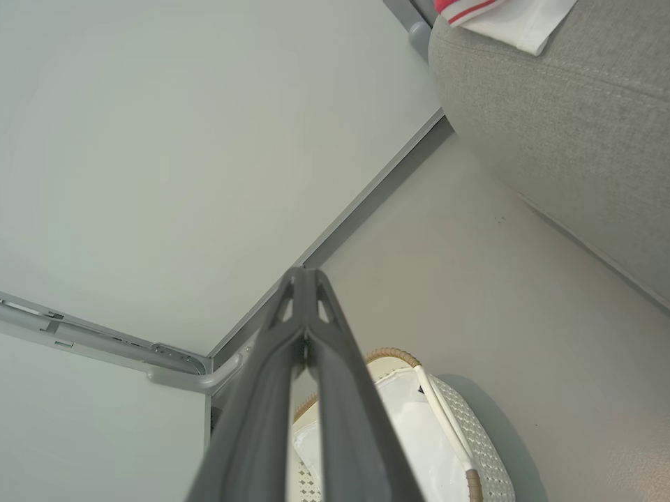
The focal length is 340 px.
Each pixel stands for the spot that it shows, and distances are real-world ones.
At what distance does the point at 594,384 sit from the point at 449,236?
12.17 inches

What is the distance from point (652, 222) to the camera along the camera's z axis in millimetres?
218

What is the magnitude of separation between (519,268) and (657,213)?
34.3cm

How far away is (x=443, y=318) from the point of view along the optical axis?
0.59 meters

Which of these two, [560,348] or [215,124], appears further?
[215,124]

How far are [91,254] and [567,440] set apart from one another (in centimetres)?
87.1

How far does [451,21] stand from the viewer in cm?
29.6

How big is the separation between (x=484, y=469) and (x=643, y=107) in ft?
1.09

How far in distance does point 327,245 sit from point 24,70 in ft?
2.33

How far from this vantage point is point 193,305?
852mm

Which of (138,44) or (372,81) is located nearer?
(138,44)

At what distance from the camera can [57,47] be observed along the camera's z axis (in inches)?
18.80

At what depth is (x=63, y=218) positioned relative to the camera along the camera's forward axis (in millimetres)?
632

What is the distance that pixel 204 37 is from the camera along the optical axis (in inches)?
21.01

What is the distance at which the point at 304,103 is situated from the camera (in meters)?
0.64

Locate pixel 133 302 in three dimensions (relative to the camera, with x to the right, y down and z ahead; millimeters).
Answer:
(-502, 131, 801)

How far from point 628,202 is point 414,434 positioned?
38.8cm

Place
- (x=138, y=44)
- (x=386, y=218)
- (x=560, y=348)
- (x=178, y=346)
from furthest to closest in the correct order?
(x=178, y=346) > (x=386, y=218) > (x=138, y=44) > (x=560, y=348)

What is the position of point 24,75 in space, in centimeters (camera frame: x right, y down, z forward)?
(-50.2, -28.6, 48.1)

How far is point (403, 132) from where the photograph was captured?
0.72 m

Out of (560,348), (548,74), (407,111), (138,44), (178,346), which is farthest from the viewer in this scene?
(178,346)

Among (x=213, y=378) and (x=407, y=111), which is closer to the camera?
(x=407, y=111)

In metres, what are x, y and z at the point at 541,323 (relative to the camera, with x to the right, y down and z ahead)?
(0.271, 0.096, 0.481)
